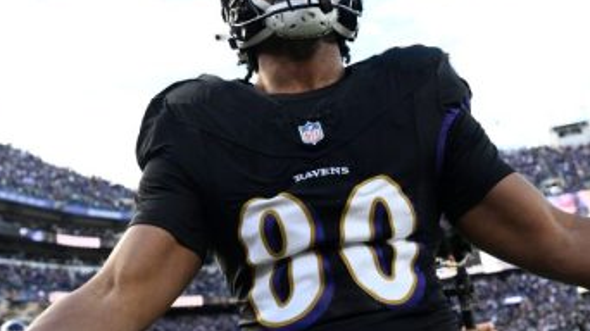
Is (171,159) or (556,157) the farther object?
(556,157)

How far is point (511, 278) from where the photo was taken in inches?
2217

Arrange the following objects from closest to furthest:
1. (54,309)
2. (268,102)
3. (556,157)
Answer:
(54,309) → (268,102) → (556,157)

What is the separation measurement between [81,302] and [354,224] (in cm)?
73

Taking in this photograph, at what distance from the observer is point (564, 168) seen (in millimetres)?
62406

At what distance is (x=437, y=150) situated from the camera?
2242mm

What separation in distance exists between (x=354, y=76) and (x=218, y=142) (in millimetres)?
473

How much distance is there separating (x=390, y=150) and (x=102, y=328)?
0.90 m

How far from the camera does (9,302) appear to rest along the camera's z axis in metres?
45.6

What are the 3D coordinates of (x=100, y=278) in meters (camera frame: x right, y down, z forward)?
(-0.51, 0.30, 2.05)

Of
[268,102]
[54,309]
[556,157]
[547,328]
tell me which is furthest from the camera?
[556,157]

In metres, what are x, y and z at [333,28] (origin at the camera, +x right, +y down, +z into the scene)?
(0.12, -0.42, 2.38)

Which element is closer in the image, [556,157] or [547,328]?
[547,328]

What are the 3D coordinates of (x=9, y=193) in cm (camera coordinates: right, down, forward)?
(-1886, 190, 5186)

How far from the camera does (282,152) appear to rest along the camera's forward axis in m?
2.13

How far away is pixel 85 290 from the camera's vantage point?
78.7 inches

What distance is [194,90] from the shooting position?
233 cm

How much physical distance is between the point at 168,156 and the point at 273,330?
0.57m

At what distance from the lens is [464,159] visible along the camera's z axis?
7.55ft

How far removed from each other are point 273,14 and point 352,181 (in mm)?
603

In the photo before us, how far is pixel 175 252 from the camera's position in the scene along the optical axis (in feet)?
6.97

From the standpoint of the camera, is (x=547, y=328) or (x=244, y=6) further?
(x=547, y=328)

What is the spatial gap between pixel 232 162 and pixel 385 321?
1.98ft
